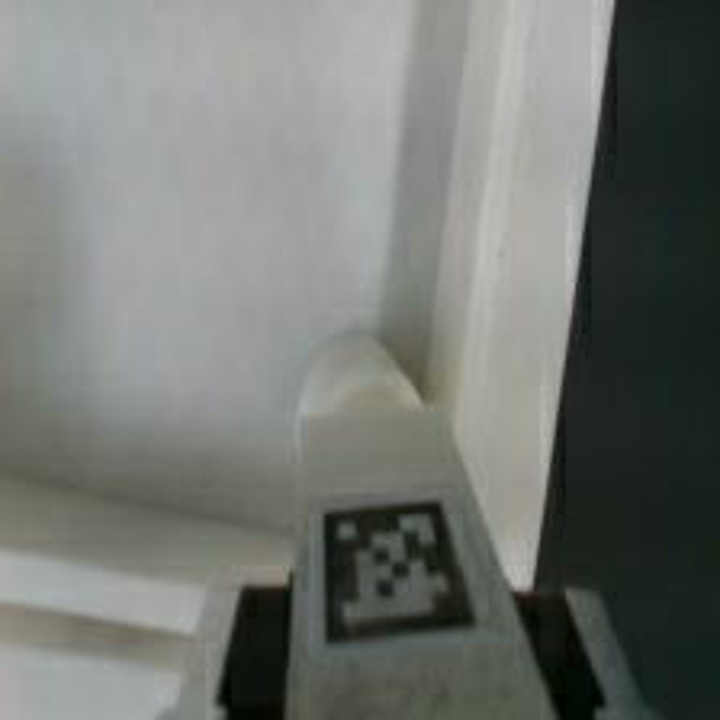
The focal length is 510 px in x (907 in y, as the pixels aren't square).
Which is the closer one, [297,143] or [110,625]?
[110,625]

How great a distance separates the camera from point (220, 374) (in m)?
0.137

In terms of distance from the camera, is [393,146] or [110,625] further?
[393,146]

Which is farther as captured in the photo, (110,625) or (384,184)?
(384,184)

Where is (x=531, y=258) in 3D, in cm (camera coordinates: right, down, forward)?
(4.0, -1.3, 12.2)

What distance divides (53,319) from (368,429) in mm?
87

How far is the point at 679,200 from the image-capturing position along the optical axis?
0.516ft

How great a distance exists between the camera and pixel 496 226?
0.390 feet

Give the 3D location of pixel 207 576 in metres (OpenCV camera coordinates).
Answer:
(-0.037, 0.029, 0.120)

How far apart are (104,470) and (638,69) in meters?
0.164

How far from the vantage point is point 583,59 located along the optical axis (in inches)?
4.72

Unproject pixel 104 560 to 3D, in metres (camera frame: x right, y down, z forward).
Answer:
(-0.058, 0.026, 0.114)

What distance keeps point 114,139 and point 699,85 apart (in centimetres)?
16.8

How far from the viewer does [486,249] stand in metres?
0.119

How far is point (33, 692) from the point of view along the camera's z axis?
4.42 inches

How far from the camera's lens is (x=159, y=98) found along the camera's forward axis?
5.07 inches

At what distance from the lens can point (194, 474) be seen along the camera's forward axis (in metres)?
0.139

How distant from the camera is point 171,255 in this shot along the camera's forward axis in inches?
5.22

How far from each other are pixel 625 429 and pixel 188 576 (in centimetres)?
13.2

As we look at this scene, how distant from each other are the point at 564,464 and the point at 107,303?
0.134 meters

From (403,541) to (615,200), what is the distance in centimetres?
11.5
